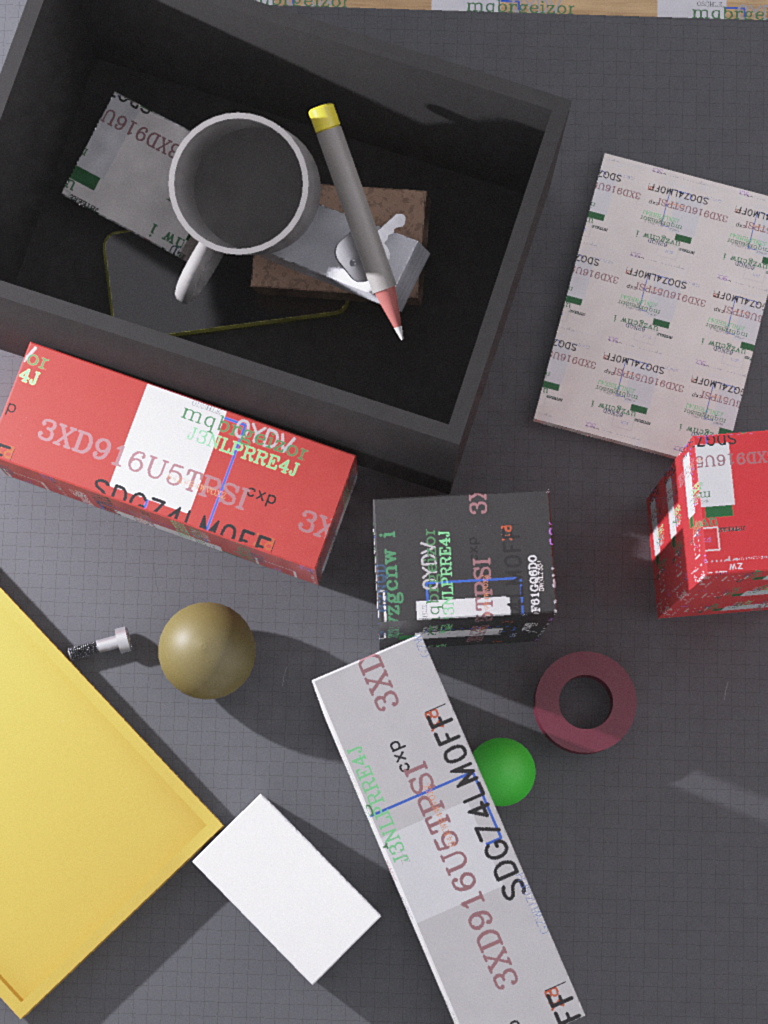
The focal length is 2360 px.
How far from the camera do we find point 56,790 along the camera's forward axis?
4.561ft

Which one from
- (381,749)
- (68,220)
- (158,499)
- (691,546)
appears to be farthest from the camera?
(68,220)

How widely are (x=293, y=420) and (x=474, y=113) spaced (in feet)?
0.660

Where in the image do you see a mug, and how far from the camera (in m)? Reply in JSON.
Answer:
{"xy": [240, 192], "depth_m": 1.361}

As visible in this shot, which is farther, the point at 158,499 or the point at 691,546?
the point at 158,499

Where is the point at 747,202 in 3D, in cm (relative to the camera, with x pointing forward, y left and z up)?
(143.8, -22.2, 18.9)

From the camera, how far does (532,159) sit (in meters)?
1.374

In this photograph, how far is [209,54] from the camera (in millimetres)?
1378

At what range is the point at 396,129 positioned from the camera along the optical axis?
55.20 inches

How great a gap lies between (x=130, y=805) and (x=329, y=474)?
232 millimetres

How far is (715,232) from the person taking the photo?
1.435 metres

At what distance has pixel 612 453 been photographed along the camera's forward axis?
142.4cm

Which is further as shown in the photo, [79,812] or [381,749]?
[79,812]

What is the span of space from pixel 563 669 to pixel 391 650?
28.7 centimetres

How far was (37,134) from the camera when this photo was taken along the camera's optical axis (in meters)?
1.371

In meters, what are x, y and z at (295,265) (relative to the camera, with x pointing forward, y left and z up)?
(1.368, 0.051, 0.143)

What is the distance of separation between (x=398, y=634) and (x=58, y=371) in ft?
0.815

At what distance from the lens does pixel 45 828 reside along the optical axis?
1.387 m
